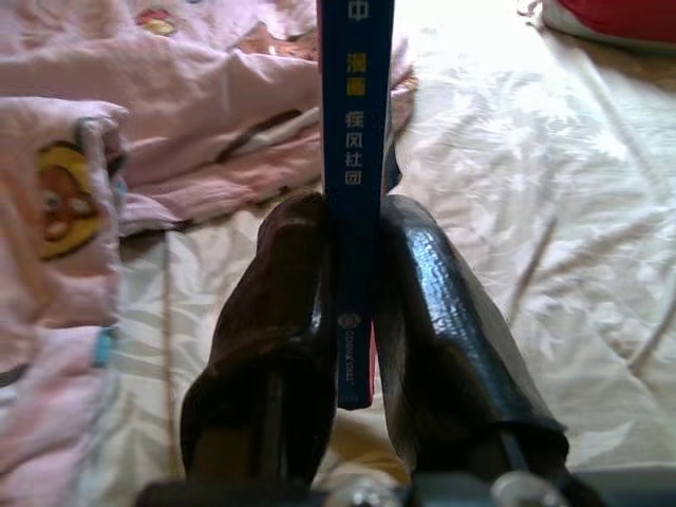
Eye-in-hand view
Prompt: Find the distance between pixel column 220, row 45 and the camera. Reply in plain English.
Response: Pixel column 220, row 45 sits about 56.2 cm away.

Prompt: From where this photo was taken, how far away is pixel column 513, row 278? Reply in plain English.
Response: Looks like 34.8 cm.

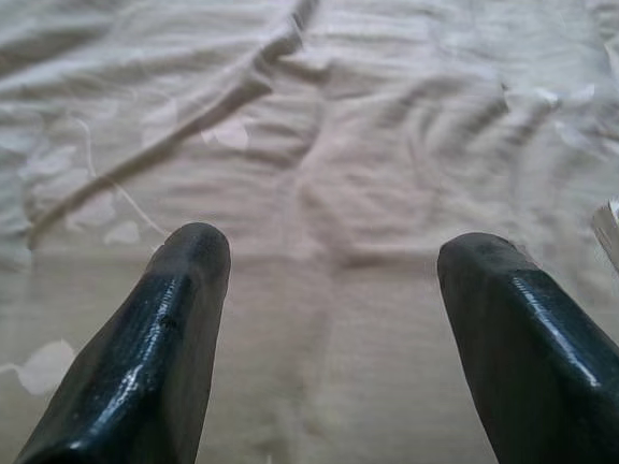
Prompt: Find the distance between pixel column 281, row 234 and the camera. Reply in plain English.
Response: Pixel column 281, row 234 sits about 22.8 cm away.

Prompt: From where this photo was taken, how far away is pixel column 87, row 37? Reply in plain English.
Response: Looks like 27.5 cm.

